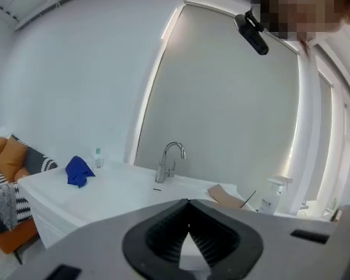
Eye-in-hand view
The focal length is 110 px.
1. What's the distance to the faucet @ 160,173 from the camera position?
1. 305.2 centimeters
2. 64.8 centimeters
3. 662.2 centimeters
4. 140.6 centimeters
2
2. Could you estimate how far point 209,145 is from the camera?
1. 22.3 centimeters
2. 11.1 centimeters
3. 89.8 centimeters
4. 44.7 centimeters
3
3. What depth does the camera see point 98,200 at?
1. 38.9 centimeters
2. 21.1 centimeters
1
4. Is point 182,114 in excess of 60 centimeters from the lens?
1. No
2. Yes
2
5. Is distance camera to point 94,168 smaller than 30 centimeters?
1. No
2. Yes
1
